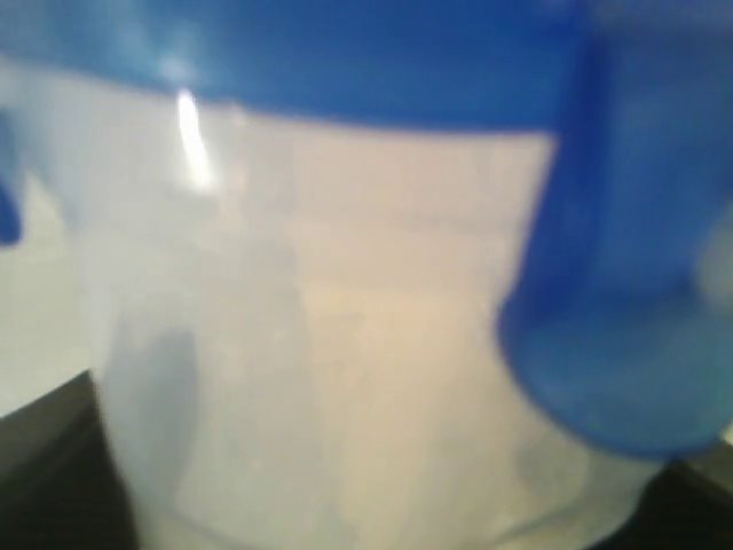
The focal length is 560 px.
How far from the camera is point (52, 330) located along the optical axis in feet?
1.221

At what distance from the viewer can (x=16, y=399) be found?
0.360 m

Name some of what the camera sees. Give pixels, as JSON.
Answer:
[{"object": "blue lid", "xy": [345, 59]}, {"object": "clear container", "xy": [322, 379]}]

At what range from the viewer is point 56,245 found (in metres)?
0.372

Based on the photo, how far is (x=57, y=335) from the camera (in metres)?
0.374
